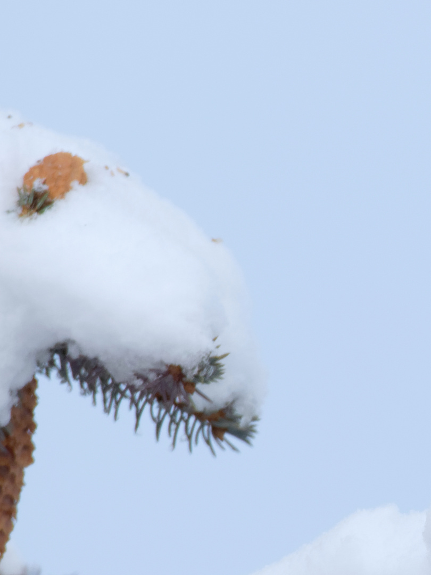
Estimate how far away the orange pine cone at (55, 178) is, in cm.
483.6
